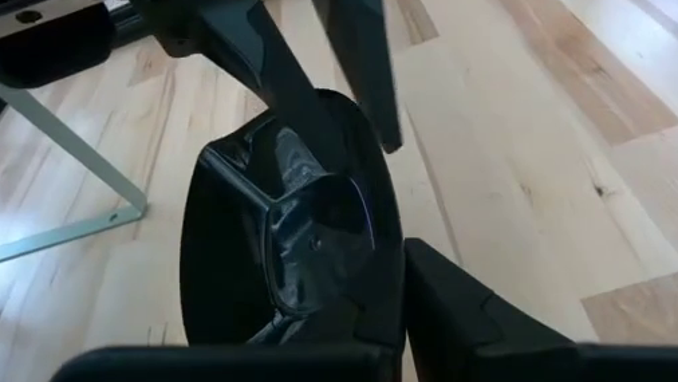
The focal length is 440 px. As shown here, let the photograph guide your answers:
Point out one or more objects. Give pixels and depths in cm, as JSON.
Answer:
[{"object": "glossy black mini plate", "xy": [283, 241], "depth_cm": 13.3}]

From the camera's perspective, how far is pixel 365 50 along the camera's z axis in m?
0.125

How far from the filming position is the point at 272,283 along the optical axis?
0.133 meters

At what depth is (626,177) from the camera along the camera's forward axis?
0.672 feet

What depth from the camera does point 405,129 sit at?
11.04 inches

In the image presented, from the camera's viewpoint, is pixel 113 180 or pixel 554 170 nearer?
pixel 554 170

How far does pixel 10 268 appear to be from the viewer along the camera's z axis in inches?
13.16

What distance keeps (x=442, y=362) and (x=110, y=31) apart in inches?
6.22

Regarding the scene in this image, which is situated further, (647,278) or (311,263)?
(647,278)

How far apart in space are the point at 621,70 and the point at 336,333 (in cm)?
26.9

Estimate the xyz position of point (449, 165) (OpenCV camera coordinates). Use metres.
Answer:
(0.064, -0.015, 0.249)

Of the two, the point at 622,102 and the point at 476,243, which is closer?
the point at 476,243

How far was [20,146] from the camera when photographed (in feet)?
1.513

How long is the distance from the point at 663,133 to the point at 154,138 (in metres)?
0.366

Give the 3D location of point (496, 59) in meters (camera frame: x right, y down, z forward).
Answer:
(0.109, -0.091, 0.293)

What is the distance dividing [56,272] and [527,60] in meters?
0.354

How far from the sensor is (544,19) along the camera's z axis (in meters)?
0.303

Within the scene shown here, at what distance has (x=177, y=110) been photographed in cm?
39.9
